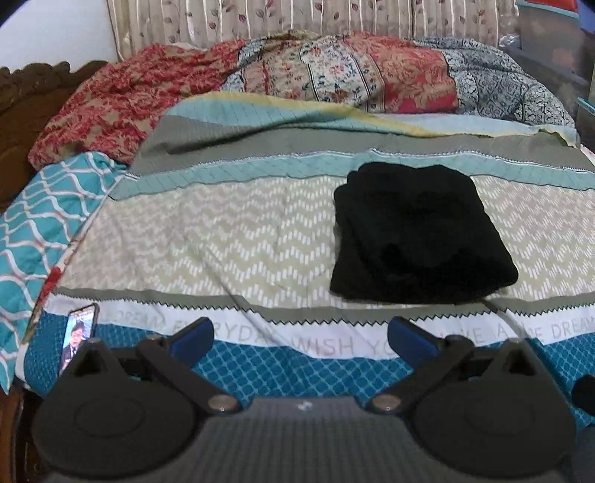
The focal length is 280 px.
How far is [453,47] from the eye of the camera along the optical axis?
2.161 ft

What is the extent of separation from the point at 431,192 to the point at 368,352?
207 mm

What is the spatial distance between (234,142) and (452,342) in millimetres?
672

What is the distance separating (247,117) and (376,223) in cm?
51.1

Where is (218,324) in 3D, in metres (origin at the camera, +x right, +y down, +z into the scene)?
(-0.098, 0.078, 0.298)

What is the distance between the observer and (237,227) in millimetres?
403

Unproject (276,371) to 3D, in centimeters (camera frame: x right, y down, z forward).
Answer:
(-2.9, 11.6, 25.9)

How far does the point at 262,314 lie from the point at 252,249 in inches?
3.86

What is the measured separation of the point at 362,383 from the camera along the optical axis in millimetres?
242

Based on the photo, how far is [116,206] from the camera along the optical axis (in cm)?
53.2

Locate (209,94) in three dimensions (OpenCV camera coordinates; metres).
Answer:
(-0.275, -0.463, 0.668)

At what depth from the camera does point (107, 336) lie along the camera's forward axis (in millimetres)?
298

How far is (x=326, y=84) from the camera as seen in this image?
0.600 meters

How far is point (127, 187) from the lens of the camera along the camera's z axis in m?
0.576

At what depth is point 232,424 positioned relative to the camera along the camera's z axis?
0.052 metres

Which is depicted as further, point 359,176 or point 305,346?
point 359,176

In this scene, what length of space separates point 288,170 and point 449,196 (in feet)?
1.001

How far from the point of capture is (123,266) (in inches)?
15.35

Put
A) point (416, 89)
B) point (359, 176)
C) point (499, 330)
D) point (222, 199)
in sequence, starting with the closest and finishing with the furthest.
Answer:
point (499, 330)
point (359, 176)
point (222, 199)
point (416, 89)

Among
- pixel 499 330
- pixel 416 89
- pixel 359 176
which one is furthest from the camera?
pixel 416 89

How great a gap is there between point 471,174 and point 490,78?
1.564 ft

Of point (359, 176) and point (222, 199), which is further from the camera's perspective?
point (222, 199)

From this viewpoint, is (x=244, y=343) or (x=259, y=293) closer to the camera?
(x=244, y=343)
